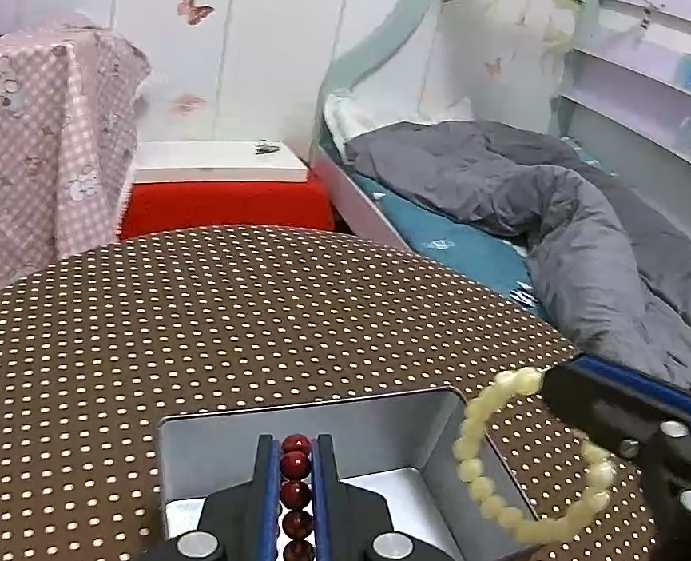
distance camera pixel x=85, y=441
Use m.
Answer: 0.231 m.
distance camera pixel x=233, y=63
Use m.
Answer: 1.566 m.
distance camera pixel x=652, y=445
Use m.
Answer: 0.099 m.
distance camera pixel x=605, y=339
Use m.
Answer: 0.744 m.
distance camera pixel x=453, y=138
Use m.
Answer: 1.585 m.
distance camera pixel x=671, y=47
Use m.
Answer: 1.461 m.
